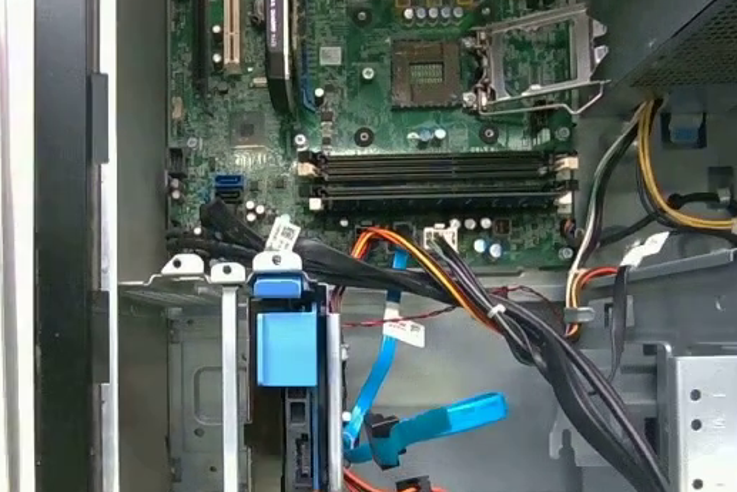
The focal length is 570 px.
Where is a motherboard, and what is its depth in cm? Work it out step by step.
Location: (325, 111)
Edges: (170, 124), (573, 124)
Span in pixels = 573 - 170 = 403 px
Physical span ~ 24.3 cm
Distance = focal length * physical span / span in pixels = 570 * 24.3 / 403 = 34.4 cm
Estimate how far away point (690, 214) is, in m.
0.339
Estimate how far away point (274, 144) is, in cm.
34.5
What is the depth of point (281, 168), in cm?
34.5
